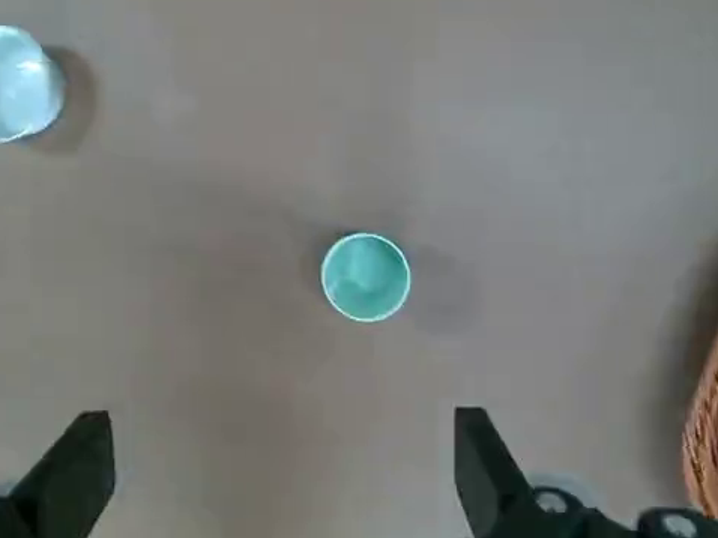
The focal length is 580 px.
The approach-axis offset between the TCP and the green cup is 0.414 m.
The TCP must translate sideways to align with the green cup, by 0.053 m right.
